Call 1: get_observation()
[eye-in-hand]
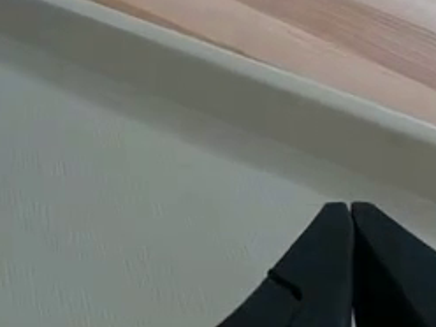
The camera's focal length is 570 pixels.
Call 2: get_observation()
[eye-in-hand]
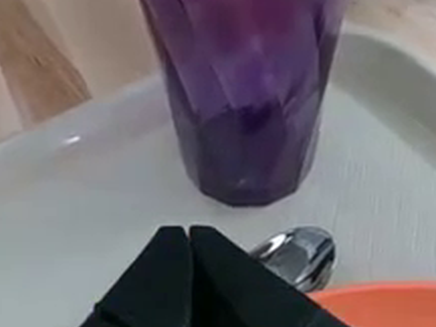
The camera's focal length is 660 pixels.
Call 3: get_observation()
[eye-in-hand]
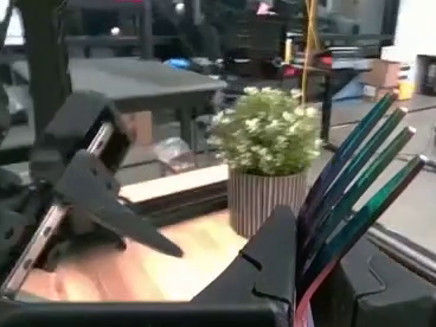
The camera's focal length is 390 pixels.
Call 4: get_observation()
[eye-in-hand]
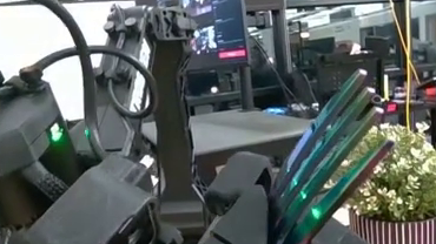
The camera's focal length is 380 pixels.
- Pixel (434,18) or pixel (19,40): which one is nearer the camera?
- pixel (19,40)
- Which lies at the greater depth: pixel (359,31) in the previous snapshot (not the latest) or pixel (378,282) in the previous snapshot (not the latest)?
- pixel (359,31) in the previous snapshot (not the latest)
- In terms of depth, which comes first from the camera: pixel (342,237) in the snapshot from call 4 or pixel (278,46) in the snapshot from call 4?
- pixel (342,237) in the snapshot from call 4
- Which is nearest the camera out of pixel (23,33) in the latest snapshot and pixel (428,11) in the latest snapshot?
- pixel (23,33) in the latest snapshot
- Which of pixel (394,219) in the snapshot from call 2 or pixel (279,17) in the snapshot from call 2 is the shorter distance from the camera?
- pixel (279,17) in the snapshot from call 2
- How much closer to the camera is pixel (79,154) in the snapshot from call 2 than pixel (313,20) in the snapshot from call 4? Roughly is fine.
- 3662 millimeters
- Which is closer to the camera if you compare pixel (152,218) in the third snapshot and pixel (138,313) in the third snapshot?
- pixel (138,313) in the third snapshot
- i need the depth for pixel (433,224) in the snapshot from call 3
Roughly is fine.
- 2347 millimeters
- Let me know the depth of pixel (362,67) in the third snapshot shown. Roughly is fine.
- 3097 millimeters
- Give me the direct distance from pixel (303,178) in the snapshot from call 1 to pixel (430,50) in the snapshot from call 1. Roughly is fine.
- 92 millimeters
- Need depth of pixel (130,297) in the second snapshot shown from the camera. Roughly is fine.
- 77 millimeters
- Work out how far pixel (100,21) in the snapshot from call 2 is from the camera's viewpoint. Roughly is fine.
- 428 millimeters
